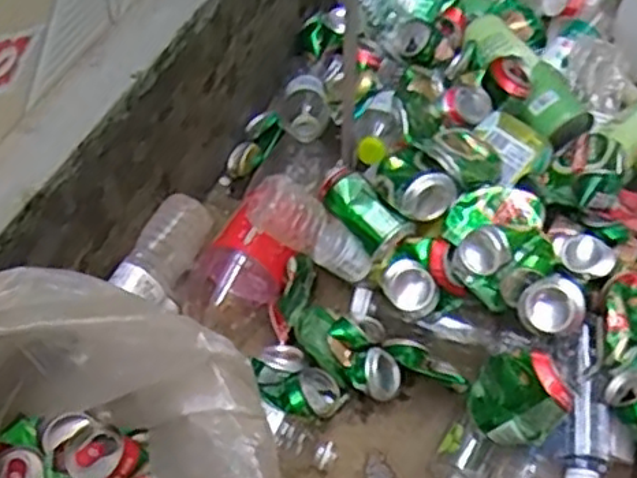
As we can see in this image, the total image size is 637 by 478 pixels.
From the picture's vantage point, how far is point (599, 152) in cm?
93.2

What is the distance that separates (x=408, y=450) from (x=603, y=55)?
0.62m

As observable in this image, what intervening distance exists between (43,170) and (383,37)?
0.63m

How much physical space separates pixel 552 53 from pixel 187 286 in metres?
0.63

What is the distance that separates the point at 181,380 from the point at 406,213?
1.302ft

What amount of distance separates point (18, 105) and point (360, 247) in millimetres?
411

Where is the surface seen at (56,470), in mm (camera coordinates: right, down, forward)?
(-222, 197, 668)

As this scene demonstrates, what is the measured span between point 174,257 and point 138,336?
34.7 cm

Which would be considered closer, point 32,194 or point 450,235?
point 32,194

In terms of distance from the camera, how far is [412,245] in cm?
89.5

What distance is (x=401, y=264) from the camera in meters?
0.88

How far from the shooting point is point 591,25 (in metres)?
1.17

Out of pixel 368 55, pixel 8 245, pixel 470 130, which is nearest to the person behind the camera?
pixel 8 245

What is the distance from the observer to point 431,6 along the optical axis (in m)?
1.18

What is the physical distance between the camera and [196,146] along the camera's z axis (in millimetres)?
920

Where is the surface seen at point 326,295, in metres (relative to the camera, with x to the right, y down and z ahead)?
(0.009, 0.070, 0.973)

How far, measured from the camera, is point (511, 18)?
1.21 meters

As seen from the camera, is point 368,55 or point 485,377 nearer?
point 485,377

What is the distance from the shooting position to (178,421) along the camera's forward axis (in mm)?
547

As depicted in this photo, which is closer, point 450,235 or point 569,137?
point 450,235

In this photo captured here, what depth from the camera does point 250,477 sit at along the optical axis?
0.52 metres

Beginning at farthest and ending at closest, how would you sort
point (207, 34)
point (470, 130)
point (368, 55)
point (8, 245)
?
point (368, 55) → point (470, 130) → point (207, 34) → point (8, 245)

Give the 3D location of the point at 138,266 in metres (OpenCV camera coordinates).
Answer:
(-0.191, 0.030, 0.832)
